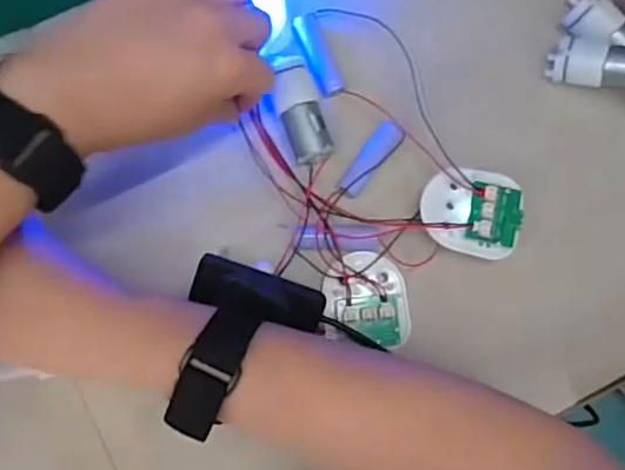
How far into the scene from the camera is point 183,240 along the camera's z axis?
383 millimetres

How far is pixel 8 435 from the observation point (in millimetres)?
375

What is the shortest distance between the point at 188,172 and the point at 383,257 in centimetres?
12.3

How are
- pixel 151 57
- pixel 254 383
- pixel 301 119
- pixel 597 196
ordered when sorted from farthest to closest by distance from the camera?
pixel 597 196 → pixel 301 119 → pixel 254 383 → pixel 151 57

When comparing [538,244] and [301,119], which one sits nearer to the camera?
[301,119]

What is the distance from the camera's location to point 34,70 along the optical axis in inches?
10.34

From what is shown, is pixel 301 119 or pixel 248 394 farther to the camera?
pixel 301 119

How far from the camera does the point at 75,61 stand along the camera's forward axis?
0.898 feet

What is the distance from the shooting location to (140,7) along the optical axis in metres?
0.295

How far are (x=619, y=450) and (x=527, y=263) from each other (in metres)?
1.252

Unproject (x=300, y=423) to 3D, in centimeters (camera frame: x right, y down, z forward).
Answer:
(-0.6, 9.2, 32.3)

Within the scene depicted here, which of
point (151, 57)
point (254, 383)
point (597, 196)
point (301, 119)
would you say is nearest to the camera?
point (151, 57)

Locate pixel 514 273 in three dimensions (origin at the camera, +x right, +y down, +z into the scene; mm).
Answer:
(153, 29, 499)

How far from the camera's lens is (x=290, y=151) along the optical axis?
1.273 feet

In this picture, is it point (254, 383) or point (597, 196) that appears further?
point (597, 196)

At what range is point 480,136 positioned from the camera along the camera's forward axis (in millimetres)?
421

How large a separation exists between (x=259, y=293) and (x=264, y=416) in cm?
6.1

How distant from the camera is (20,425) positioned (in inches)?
14.96

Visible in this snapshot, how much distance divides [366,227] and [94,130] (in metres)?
0.166

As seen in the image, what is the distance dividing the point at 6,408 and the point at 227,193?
6.87 inches

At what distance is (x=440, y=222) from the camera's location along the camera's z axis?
1.246 ft

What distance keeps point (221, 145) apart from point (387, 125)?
9.8cm

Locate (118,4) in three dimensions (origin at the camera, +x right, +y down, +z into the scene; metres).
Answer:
(-0.085, -0.101, 0.294)
